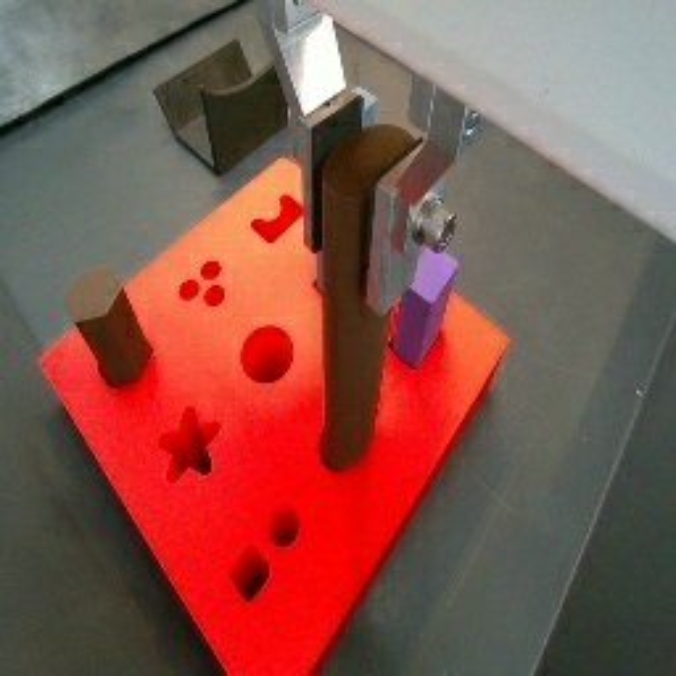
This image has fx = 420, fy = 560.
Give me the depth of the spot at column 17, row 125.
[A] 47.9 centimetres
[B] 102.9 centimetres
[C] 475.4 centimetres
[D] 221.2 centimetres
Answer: A
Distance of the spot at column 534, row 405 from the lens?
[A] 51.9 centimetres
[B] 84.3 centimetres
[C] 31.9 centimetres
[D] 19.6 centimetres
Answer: C
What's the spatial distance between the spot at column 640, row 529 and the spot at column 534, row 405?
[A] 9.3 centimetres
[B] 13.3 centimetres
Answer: A
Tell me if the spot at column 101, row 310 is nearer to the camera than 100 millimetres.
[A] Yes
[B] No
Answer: B
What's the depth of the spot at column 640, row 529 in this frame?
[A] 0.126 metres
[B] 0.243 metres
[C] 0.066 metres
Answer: B
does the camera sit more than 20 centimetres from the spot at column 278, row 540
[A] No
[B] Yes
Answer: B
